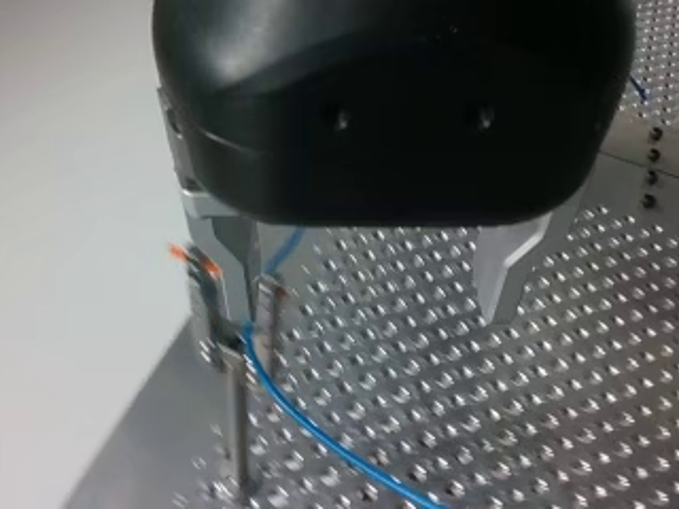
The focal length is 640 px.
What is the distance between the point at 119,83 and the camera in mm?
538

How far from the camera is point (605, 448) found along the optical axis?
35.3 cm

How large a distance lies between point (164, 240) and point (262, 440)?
0.517 feet

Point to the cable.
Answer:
[315,431]

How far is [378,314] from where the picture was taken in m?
0.40

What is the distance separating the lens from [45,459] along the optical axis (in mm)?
317

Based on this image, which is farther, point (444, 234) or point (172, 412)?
point (444, 234)

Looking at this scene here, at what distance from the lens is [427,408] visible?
14.05 inches

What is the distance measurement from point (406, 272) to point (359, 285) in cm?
3.4

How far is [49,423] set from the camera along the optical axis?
1.081 ft

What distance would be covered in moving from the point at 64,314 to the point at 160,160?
151 millimetres

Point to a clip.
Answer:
(219, 312)

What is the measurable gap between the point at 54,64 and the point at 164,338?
1.003 feet

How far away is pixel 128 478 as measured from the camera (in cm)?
31.4

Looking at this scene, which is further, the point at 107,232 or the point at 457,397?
the point at 107,232

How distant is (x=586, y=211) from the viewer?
0.48m

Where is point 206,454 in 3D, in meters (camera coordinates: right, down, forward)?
(-0.068, 0.103, 0.326)

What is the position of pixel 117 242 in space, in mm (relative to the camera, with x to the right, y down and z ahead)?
(-144, -8, 417)

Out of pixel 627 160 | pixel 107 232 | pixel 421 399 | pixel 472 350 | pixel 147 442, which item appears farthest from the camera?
pixel 627 160
